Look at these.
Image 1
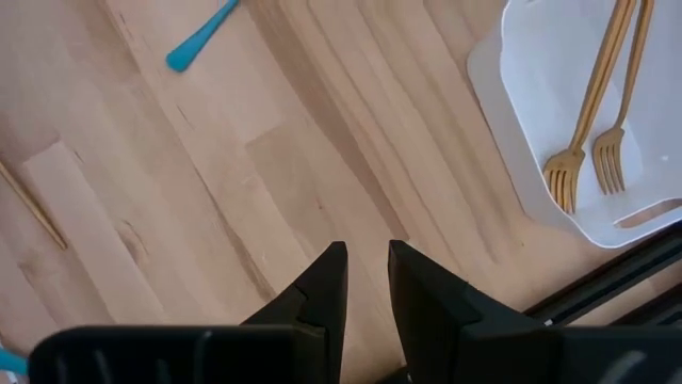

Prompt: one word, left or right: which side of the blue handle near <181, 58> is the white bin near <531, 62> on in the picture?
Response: Right.

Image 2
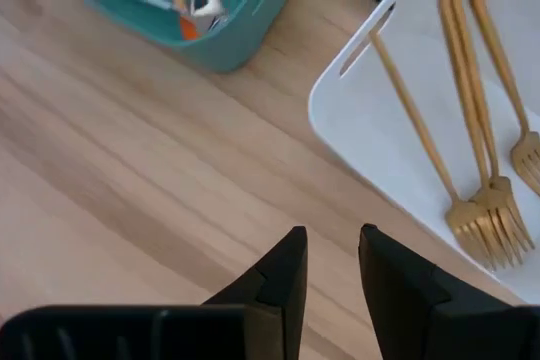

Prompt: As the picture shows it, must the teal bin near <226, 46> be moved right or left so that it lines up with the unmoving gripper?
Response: Right.

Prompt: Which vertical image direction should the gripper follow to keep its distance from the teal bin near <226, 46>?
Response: Down.

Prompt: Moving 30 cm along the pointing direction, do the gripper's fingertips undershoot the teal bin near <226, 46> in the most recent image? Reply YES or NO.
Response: NO.

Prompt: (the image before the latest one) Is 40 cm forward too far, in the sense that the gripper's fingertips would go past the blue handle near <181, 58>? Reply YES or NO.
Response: YES.

